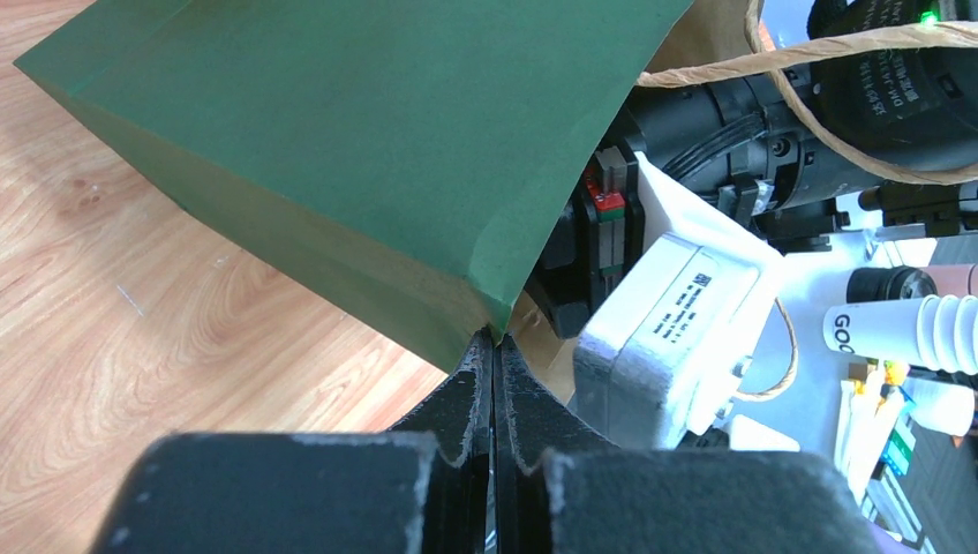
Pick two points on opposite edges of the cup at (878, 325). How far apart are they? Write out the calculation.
Actual size: about 7.1 cm
Edges: (875, 357), (881, 301)
Size in the image = sqrt((881 - 875)^2 + (357 - 301)^2) = 56 px
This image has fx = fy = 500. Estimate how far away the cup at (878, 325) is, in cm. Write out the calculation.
Distance = focal length * actual size / size in the image = 500 * 7.1 / 56 = 63.4 cm
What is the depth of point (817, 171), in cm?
17.0
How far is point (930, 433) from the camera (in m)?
0.77
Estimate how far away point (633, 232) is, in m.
0.14
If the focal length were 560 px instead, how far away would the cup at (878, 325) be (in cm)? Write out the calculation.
Distance = focal length * actual size / size in the image = 560 * 7.1 / 56 = 71.0 cm
